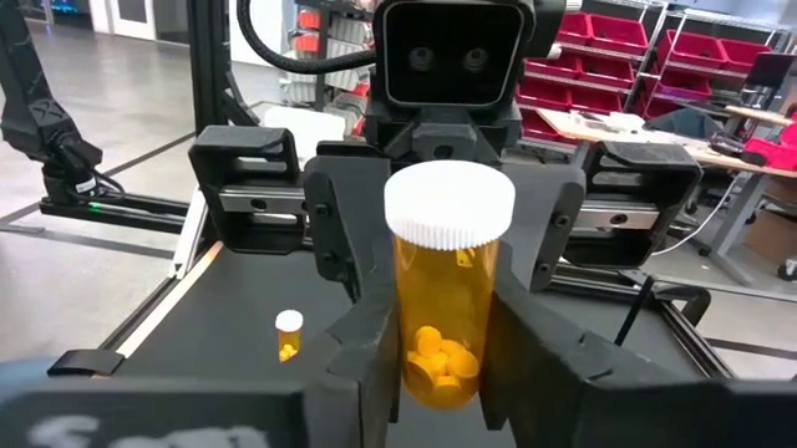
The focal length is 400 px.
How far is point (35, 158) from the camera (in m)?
0.576
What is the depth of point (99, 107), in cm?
361.9
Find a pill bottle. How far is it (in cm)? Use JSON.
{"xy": [450, 197], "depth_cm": 8.3}
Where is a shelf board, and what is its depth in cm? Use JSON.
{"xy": [557, 80], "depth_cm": 391.0}
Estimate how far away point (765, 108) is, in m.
3.425
